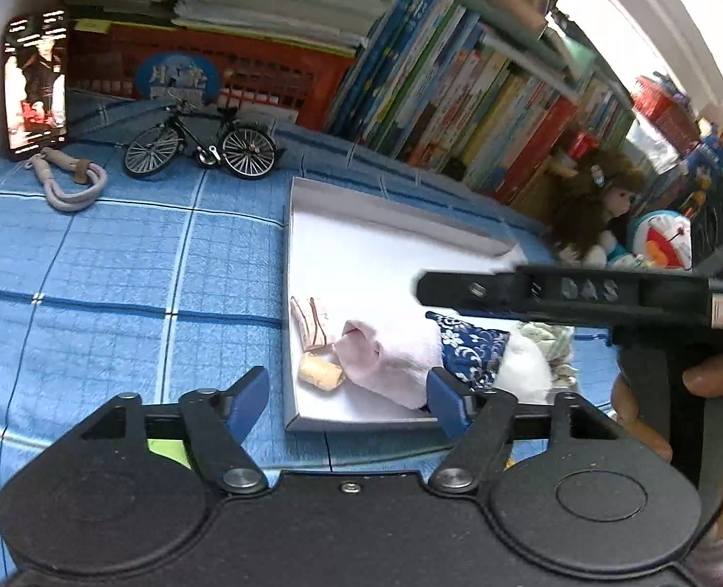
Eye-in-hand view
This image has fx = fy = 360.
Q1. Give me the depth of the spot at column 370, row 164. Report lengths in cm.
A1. About 46 centimeters

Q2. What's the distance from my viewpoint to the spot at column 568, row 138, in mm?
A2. About 518 millimeters

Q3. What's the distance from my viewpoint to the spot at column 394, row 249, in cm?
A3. About 38 centimeters

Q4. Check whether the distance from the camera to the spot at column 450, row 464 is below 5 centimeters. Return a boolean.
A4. False

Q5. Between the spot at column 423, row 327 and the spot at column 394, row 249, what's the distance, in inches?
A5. About 5 inches

